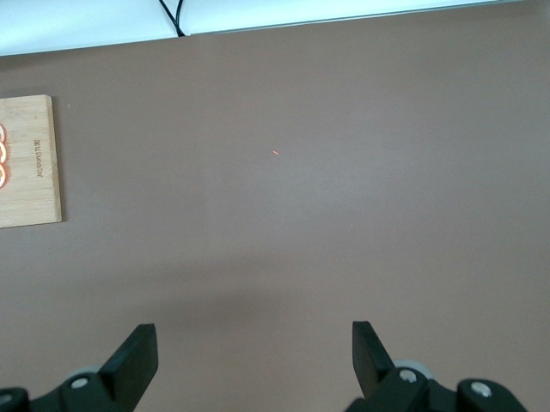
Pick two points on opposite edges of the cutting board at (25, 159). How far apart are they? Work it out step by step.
Real span ≈ 23.7 cm
Edge pixels: (20, 97), (31, 224)
Span in pixels = √((31 − 20)² + (224 − 97)²) = 127 px
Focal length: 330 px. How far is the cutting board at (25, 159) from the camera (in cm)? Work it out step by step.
Distance = focal length × real span / span in pixels = 330 × 23.7 / 127 = 61.6 cm
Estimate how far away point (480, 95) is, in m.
0.62
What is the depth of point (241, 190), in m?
0.62
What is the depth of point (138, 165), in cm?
62.0
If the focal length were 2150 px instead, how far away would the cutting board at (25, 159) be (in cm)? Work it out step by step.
Distance = focal length × real span / span in pixels = 2150 × 23.7 / 127 = 401.2 cm
